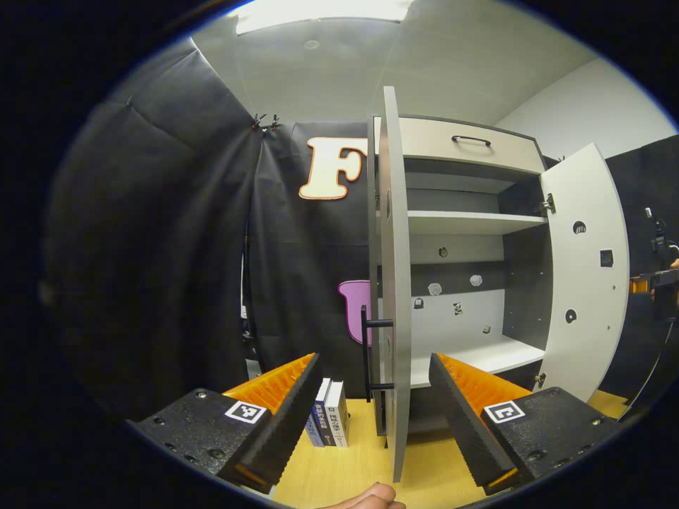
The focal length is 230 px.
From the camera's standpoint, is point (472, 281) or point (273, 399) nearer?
point (273, 399)

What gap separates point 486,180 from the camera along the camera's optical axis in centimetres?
57.3

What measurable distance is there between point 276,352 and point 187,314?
0.385 metres

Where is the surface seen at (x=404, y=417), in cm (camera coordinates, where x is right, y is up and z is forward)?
(6.2, -20.4, 18.0)

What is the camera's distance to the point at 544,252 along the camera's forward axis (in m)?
0.447

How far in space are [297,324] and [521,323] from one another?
79.7 cm

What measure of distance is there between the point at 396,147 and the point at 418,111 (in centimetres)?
244.4

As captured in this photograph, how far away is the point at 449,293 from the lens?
2.292ft

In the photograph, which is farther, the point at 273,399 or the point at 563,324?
the point at 563,324

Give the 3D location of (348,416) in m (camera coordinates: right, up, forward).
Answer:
(0.000, -0.643, 0.601)

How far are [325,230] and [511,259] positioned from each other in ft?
2.259

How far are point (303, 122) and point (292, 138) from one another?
12.0 cm

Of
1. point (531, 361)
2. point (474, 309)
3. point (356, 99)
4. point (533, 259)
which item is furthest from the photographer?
point (356, 99)

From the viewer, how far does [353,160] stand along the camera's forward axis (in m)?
0.810

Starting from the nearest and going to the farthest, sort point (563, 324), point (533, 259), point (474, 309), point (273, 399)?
1. point (273, 399)
2. point (563, 324)
3. point (533, 259)
4. point (474, 309)

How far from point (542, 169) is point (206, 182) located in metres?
0.992

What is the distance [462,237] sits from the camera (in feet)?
2.336

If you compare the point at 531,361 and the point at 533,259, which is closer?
the point at 531,361

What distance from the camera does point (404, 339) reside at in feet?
0.625

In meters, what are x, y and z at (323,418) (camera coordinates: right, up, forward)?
(-0.067, -0.489, 0.448)

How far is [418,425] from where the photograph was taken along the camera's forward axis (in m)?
0.432

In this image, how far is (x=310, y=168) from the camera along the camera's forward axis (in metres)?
0.823

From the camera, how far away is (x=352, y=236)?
0.790m
